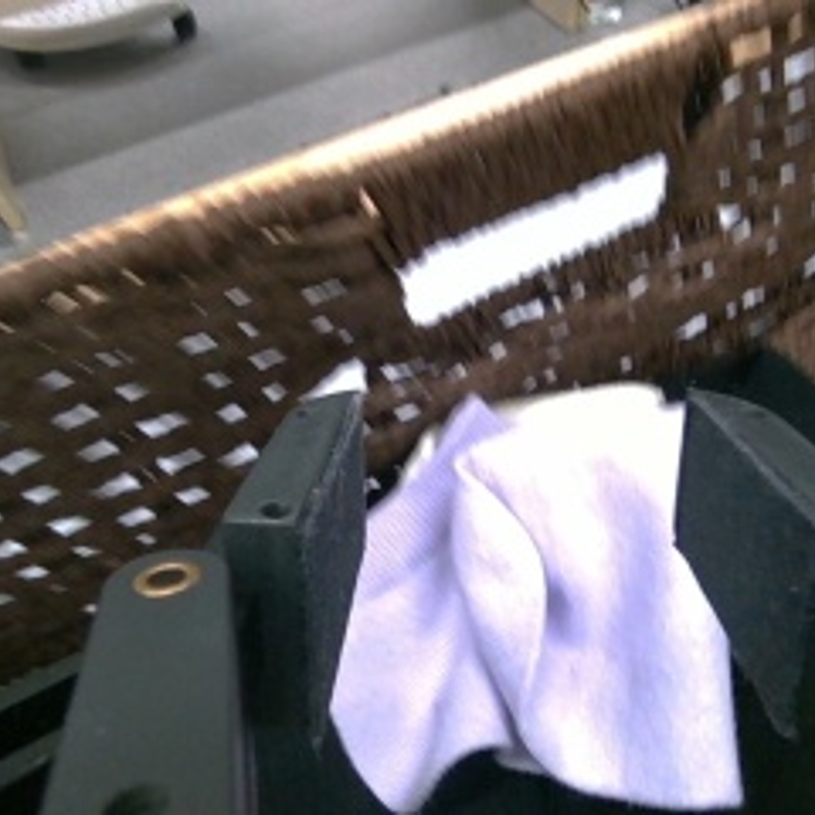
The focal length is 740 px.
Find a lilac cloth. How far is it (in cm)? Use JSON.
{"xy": [538, 650], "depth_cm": 15.9}
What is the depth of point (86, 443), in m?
0.155
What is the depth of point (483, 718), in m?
0.153
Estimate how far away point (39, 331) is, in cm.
13.3
